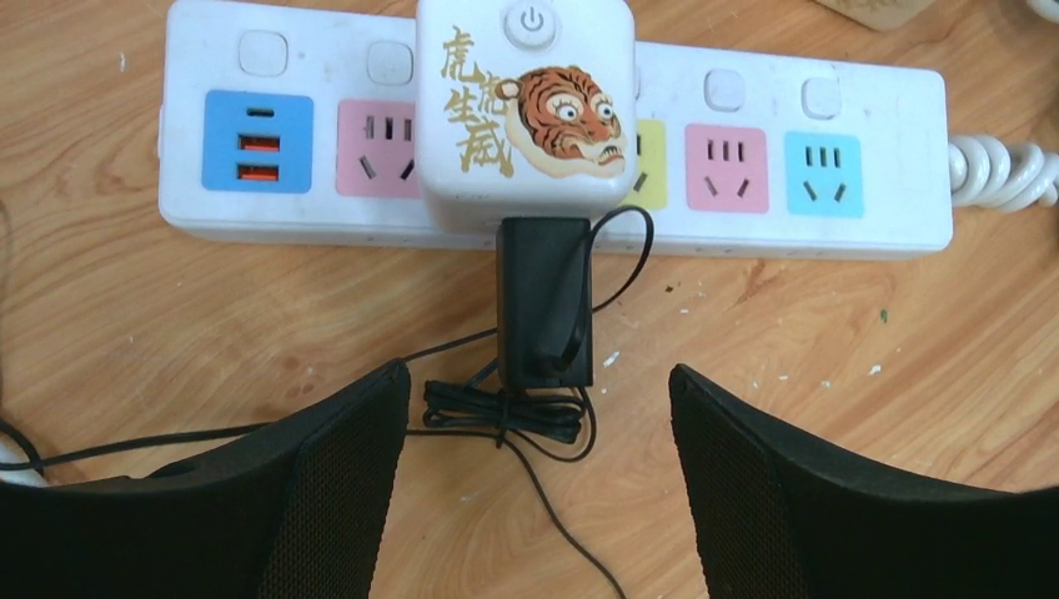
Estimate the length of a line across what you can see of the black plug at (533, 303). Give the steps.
Real size ≈ 2.6 cm
Edge pixels: (497, 304), (589, 303)
Apparent size = √((589 - 497)² + (304 - 303)²) = 92 px
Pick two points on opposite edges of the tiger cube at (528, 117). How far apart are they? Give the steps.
Real size ≈ 5.5 cm
Edge pixels: (416, 117), (636, 117)
Apparent size = 636 - 416 = 220 px
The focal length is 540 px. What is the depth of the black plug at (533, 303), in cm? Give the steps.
Depth = focal length · real size / apparent size = 540 · 2.6 / 92 = 15.3 cm
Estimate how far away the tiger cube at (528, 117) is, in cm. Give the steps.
Depth = focal length · real size / apparent size = 540 · 5.5 / 220 = 13.5 cm
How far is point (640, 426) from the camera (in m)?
0.224
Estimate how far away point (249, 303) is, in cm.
20.2
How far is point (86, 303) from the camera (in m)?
0.192
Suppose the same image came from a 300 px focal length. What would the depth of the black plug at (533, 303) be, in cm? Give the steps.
Depth = focal length · real size / apparent size = 300 · 2.6 / 92 = 8.5 cm
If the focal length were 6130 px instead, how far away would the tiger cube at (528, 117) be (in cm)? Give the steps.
Depth = focal length · real size / apparent size = 6130 · 5.5 / 220 = 153.2 cm
